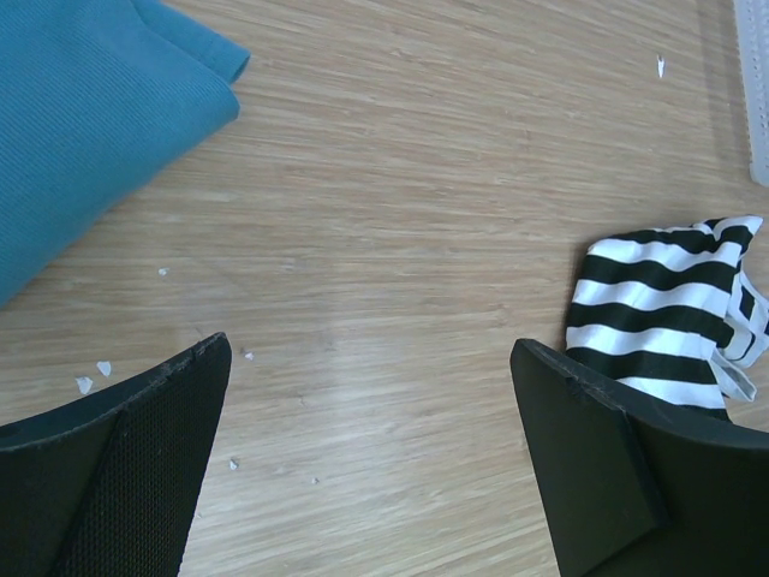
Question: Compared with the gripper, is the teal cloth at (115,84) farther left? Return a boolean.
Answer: true

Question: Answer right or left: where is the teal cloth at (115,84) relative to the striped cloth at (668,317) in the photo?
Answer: left

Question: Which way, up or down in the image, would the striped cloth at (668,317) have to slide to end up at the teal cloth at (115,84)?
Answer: up

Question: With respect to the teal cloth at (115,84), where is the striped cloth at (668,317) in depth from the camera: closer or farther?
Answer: farther

